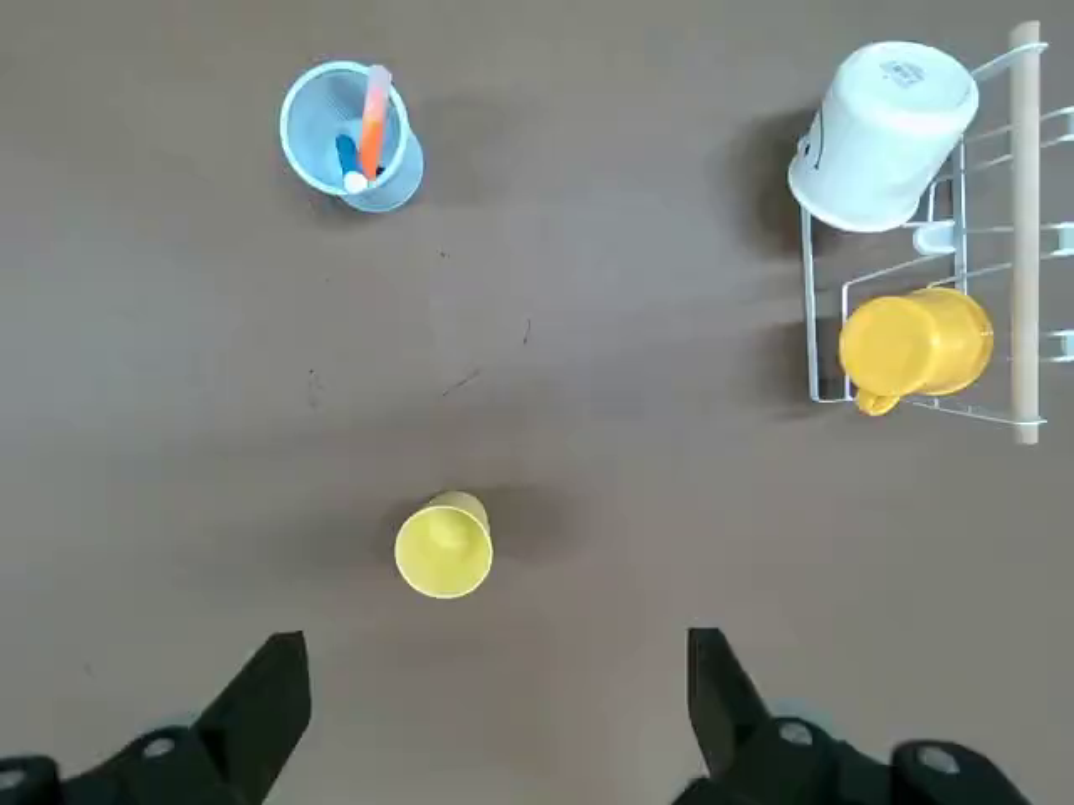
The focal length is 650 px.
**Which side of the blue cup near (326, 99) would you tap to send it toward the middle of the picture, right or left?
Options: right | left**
left

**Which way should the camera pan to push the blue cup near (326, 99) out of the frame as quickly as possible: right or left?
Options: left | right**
right

